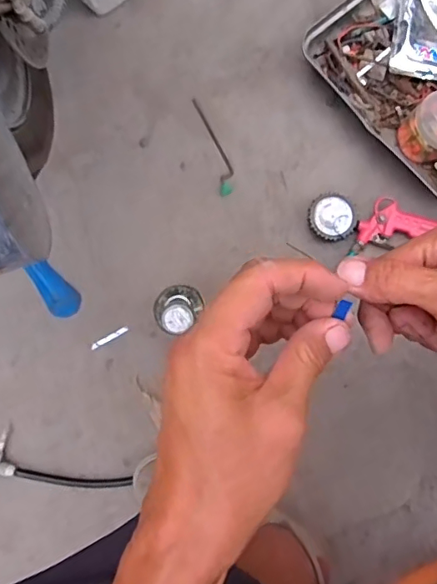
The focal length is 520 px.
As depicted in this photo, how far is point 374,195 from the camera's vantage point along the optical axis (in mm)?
758

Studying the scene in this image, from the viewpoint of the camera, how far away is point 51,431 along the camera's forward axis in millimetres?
780

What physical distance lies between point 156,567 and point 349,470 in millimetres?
546

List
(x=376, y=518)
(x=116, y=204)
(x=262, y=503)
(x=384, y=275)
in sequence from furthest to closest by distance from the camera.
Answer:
(x=116, y=204)
(x=376, y=518)
(x=384, y=275)
(x=262, y=503)

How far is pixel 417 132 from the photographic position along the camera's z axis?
70.8cm

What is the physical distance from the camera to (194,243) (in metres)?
0.781

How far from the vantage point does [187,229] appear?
78.1 cm

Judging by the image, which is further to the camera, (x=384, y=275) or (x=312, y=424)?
(x=312, y=424)

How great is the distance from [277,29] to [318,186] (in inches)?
10.73

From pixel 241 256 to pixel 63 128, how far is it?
1.149ft

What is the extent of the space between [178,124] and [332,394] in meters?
0.467

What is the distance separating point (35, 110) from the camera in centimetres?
55.4

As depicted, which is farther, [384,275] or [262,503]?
[384,275]

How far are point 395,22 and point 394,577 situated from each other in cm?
79.6

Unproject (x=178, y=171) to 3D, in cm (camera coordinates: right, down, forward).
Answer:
(-5.9, -18.5, 79.4)

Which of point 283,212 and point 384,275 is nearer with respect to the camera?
point 384,275

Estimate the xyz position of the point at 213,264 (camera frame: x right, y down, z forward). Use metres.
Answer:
(-0.004, -0.044, 0.780)

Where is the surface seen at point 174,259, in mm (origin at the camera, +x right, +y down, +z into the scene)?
(-60, -51, 780)

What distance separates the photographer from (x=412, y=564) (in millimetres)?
702

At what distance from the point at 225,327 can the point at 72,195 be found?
638 millimetres

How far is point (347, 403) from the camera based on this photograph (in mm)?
742

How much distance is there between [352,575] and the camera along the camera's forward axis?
0.700 metres

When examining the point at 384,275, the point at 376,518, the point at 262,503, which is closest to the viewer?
the point at 262,503
